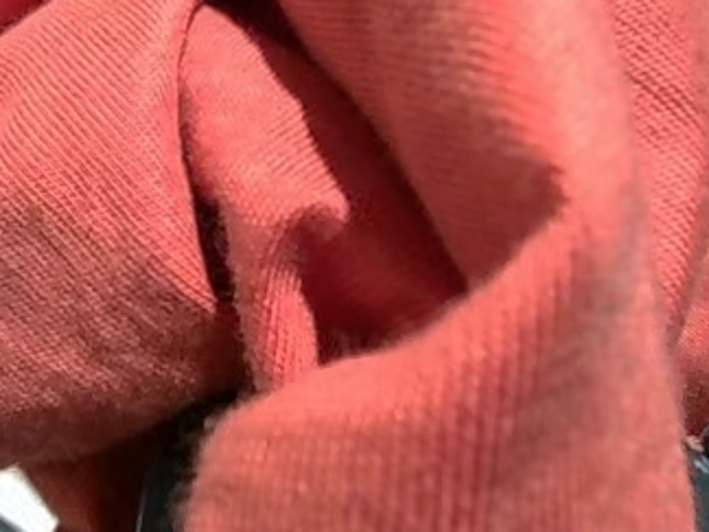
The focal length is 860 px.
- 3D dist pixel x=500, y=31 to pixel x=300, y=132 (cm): 2.0
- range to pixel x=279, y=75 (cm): 7.7
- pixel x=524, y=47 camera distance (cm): 6.3
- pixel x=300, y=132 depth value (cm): 7.5
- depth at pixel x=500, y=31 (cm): 6.3
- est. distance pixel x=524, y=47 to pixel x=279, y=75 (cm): 2.4
